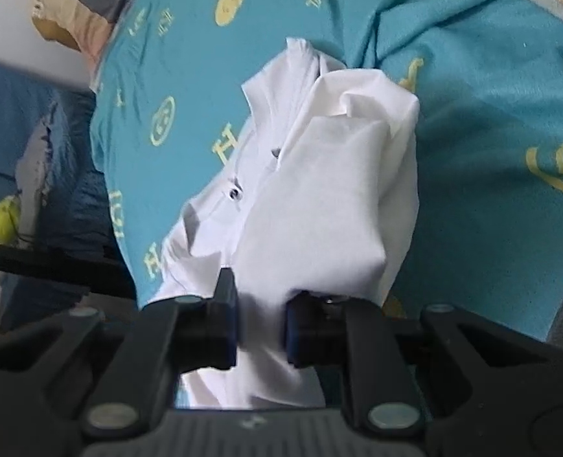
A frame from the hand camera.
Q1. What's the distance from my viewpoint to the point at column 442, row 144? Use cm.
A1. Approximately 31.0 cm.

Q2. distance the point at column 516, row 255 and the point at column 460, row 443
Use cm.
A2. Approximately 23.1 cm.

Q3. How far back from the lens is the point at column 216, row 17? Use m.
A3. Approximately 0.615 m.

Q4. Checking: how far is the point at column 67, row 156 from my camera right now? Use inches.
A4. Approximately 45.5 in.

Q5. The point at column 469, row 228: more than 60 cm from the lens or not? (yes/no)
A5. No.

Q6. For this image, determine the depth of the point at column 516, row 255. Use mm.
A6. Approximately 256 mm.

